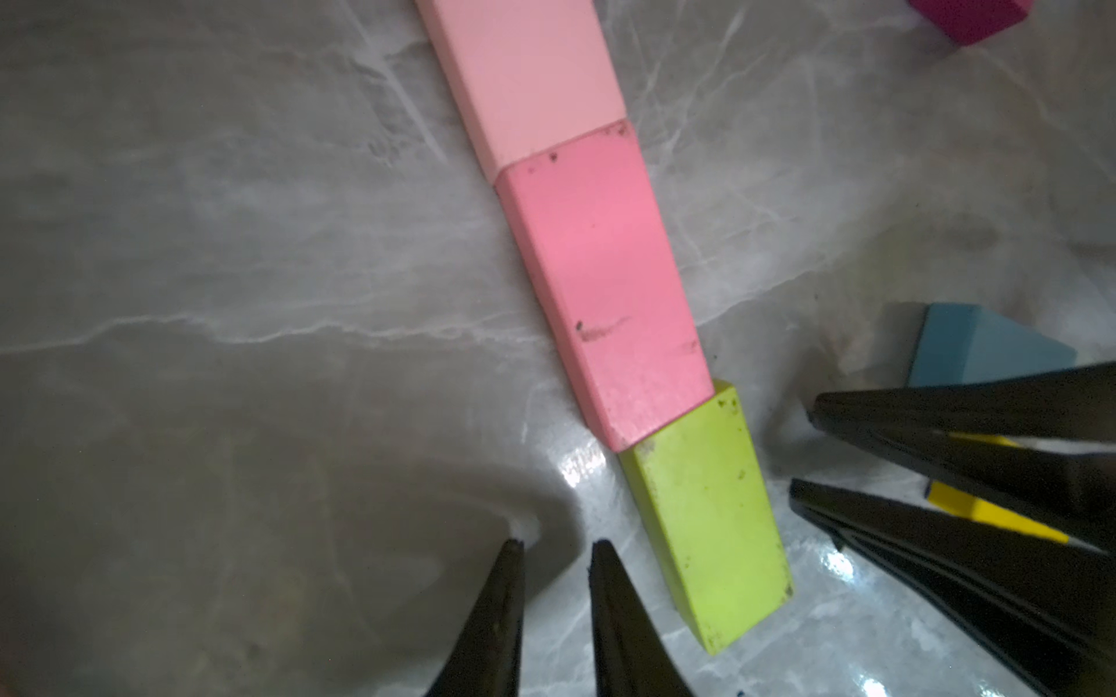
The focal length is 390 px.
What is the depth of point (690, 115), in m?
0.099
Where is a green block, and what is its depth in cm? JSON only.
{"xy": [691, 468], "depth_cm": 9.3}
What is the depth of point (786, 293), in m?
0.114
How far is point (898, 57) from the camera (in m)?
0.116
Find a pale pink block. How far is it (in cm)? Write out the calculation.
Position in the image: (575, 194)
Opposite edges: (559, 145), (666, 424)
Apparent size = √((666 − 559)² + (424 − 145)²) = 299 px
Actual size ≈ 6.0 cm
Depth = focal length × actual size ÷ apparent size = 390 × 6.0 ÷ 299 = 7.8 cm
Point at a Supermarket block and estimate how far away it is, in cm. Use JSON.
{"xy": [974, 347], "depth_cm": 11.8}
